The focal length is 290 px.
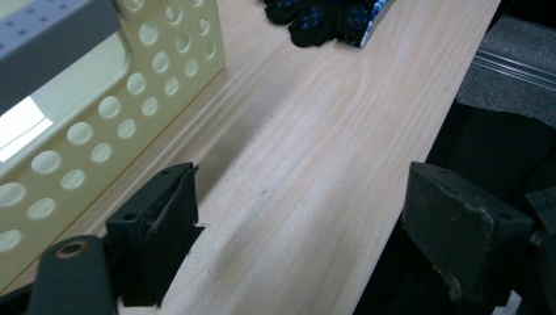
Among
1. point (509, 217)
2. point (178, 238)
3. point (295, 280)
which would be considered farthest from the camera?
point (295, 280)

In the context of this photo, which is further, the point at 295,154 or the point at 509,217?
the point at 295,154

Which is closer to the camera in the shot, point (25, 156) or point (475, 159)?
point (25, 156)

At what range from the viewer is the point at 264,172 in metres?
0.141

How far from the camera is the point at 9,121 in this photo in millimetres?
160

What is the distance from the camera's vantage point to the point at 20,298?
5.6 cm

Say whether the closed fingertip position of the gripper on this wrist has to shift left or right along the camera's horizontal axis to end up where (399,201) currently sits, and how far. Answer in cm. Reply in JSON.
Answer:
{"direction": "right", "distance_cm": 4.7}

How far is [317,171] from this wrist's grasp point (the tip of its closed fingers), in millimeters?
29

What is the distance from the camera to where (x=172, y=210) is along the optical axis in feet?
0.251

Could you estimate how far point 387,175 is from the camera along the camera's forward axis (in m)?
0.139

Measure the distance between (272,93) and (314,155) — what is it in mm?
47

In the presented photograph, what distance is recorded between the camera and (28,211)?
0.105 m

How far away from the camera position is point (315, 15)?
0.187 m

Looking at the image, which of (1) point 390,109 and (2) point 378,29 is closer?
(1) point 390,109

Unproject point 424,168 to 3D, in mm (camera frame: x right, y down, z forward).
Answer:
(44, 3, 86)

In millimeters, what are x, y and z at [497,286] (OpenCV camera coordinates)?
(49, 29, 63)

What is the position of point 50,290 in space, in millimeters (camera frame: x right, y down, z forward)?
(-40, 23, 50)

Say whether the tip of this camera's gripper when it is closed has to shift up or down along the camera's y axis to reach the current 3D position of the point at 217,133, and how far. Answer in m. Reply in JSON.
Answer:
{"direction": "up", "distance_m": 0.021}

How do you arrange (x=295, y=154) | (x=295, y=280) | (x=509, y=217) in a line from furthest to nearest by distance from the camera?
1. (x=295, y=154)
2. (x=295, y=280)
3. (x=509, y=217)

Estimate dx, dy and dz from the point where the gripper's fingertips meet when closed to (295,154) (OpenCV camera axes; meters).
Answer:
(-0.001, -0.009, 0.032)

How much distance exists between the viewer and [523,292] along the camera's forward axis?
57 mm

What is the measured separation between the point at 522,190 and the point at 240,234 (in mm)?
247

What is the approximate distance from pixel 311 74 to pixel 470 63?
9.9cm

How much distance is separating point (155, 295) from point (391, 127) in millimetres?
133

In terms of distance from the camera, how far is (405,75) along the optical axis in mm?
171

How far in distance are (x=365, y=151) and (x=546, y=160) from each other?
0.731ft

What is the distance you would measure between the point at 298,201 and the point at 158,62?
0.088 m
